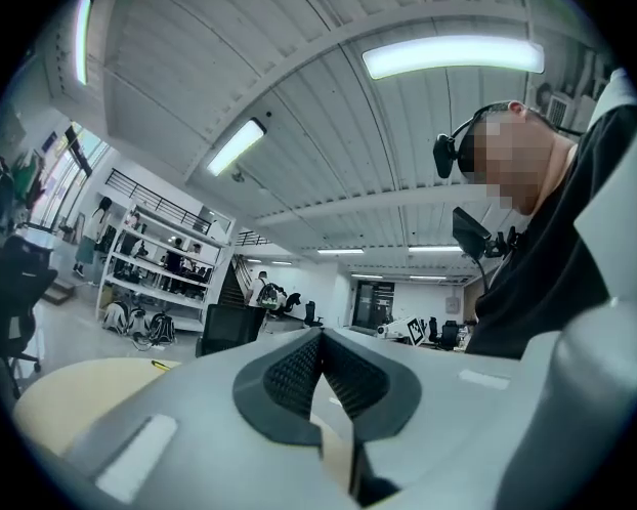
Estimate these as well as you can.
Estimate depth: point (x=306, y=193).
A. 1.19 m
B. 2.51 m
C. 0.27 m
D. 0.56 m
B. 2.51 m
Checking: how far is point (x=446, y=218) from my camera right now?
A. 5.65 m
B. 3.53 m
C. 1.38 m
D. 2.20 m
D. 2.20 m
I'd like to know the distance between point (x=370, y=202) and point (x=437, y=308).
A. 2.90 m
B. 1.63 m
C. 5.16 m
C. 5.16 m
